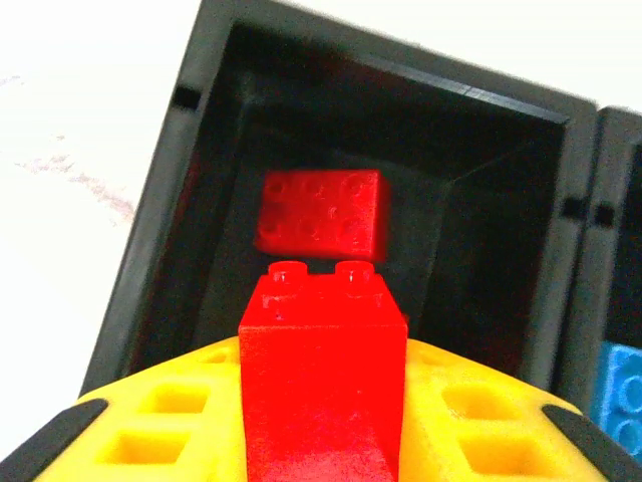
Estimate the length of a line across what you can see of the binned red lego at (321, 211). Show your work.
Real size ≈ 3.5 cm
Endpoints: (319, 257), (324, 170)
Size in the image = √((324 - 319)² + (257 - 170)²) = 87 px
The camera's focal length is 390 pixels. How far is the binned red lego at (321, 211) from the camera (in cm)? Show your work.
Depth = focal length · real size / size in the image = 390 · 3.5 / 87 = 15.7 cm
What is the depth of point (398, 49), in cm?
11.0
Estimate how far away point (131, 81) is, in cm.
17.9
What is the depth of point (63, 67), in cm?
17.6
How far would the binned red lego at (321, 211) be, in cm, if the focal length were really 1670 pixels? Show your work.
Depth = focal length · real size / size in the image = 1670 · 3.5 / 87 = 67.2 cm
